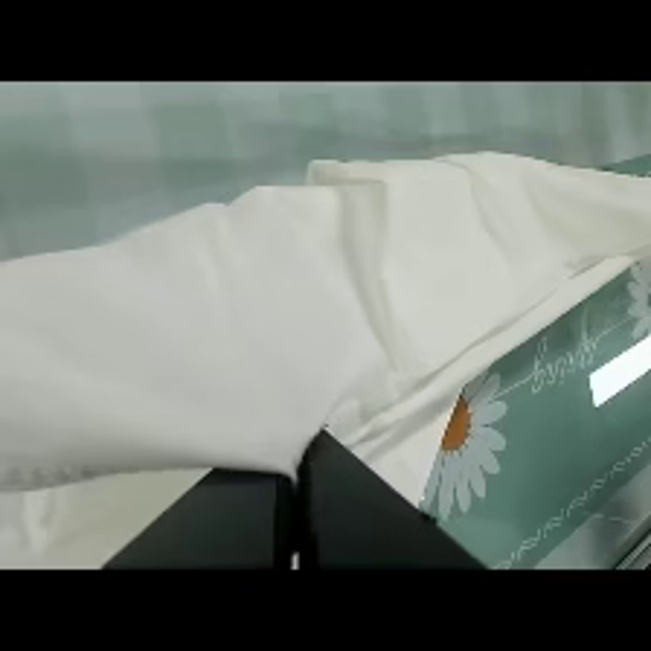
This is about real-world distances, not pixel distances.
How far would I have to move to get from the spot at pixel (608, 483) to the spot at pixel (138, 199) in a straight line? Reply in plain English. The spot at pixel (138, 199) lies at a distance from the spot at pixel (608, 483) of about 462 mm.
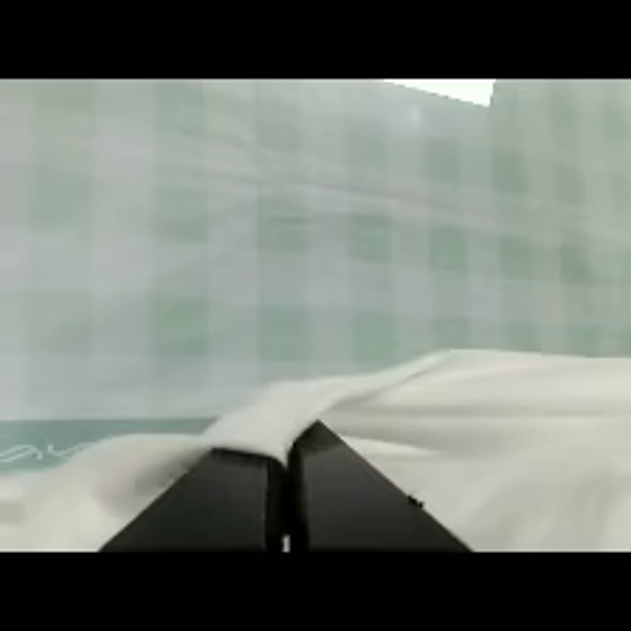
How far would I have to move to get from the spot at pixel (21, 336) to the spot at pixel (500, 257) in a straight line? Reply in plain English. The spot at pixel (500, 257) lies at a distance from the spot at pixel (21, 336) of about 401 mm.
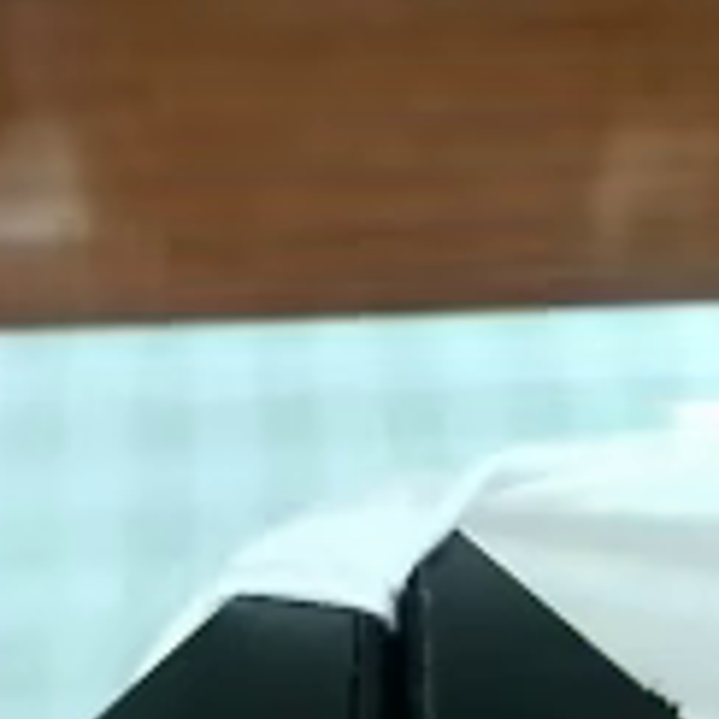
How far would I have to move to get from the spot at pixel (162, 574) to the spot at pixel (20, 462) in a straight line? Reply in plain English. The spot at pixel (20, 462) lies at a distance from the spot at pixel (162, 574) of about 117 mm.
